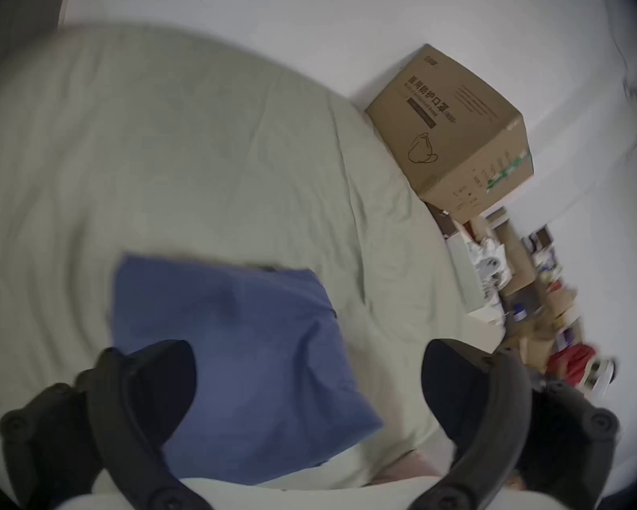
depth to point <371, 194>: 53.1 centimetres
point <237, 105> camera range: 39.1 centimetres
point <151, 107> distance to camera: 25.9 centimetres
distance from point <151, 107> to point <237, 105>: 18.6 centimetres
